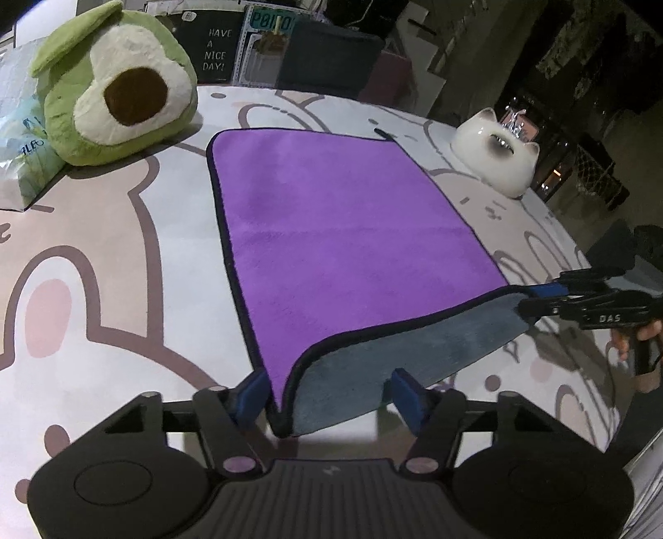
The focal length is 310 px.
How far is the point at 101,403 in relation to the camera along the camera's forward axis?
13.6 centimetres

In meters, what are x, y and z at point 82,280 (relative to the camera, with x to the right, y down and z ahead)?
(-0.177, -0.016, 0.169)

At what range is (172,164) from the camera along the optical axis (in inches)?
10.20

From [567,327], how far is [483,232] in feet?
0.586

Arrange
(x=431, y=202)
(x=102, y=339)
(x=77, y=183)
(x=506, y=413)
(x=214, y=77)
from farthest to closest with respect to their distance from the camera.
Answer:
(x=214, y=77)
(x=431, y=202)
(x=77, y=183)
(x=102, y=339)
(x=506, y=413)

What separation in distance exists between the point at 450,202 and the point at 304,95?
0.317 meters

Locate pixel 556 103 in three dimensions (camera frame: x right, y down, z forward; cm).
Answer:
(201.3, -176.7, 175.2)

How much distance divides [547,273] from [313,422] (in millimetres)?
422

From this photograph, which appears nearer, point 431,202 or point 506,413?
point 506,413

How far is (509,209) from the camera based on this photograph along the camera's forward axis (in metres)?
0.459

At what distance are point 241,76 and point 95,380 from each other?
2.034 meters

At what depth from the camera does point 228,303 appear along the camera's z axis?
0.201m

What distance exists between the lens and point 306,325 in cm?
20.4

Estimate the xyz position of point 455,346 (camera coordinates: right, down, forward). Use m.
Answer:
(0.093, 0.033, 0.217)

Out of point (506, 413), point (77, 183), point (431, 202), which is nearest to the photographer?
point (506, 413)

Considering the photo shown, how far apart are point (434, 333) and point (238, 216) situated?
7.00 inches

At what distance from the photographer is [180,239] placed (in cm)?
21.6

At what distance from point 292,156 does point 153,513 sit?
0.338 m

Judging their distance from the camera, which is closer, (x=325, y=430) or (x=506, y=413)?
(x=506, y=413)

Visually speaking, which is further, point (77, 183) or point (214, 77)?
point (214, 77)

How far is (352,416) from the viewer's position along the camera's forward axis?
17.7 cm

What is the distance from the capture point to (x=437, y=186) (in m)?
0.392

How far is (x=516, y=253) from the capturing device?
1.239ft
